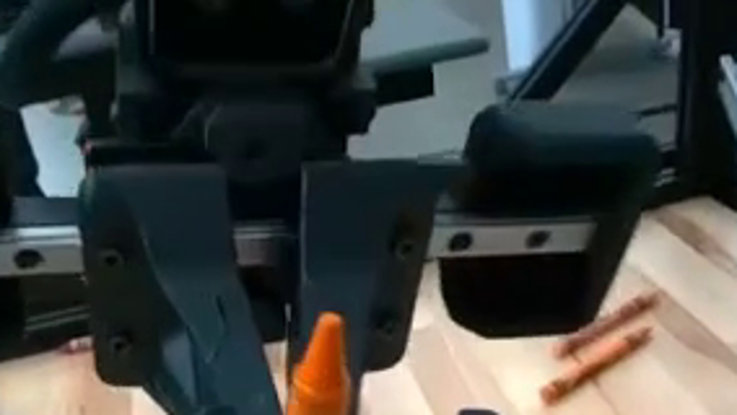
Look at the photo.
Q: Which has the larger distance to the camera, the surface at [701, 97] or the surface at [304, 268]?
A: the surface at [701, 97]
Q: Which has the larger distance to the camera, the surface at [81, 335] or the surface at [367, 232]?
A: the surface at [81, 335]
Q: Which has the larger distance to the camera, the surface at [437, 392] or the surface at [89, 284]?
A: the surface at [437, 392]
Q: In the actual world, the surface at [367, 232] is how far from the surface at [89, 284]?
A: around 5.9 cm
